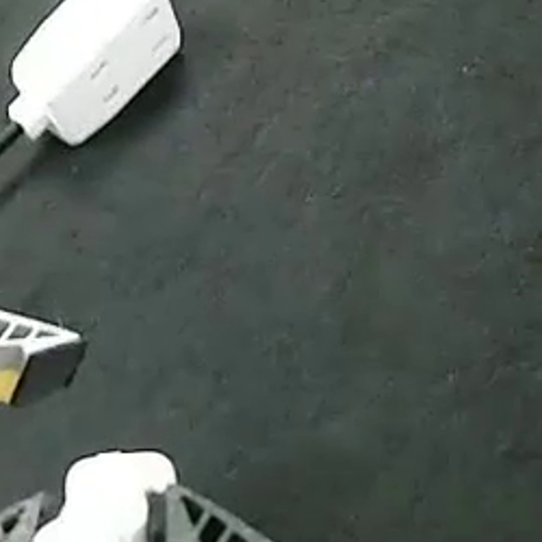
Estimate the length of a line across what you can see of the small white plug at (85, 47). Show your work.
Physical span ≈ 3.3 cm
Opposite edges: (51, 13), (134, 96)
Apparent span = √((134 - 51)² + (96 - 13)²) = 117 px
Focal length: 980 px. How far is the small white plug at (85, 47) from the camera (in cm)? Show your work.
Distance = focal length · physical span / apparent span = 980 · 3.3 / 117 = 27.6 cm
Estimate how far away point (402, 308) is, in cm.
24.6
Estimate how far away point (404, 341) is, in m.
0.242
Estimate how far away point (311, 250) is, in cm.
25.8
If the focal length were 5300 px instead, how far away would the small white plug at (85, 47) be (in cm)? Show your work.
Distance = focal length · physical span / apparent span = 5300 · 3.3 / 117 = 149.5 cm
